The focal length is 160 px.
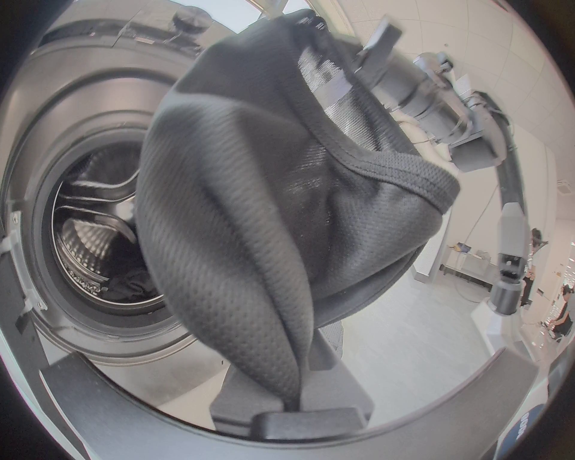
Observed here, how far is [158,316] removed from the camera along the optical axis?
212 mm

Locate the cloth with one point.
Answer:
[252, 198]

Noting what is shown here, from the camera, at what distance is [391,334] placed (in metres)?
0.632

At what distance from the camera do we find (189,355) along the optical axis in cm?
25.5
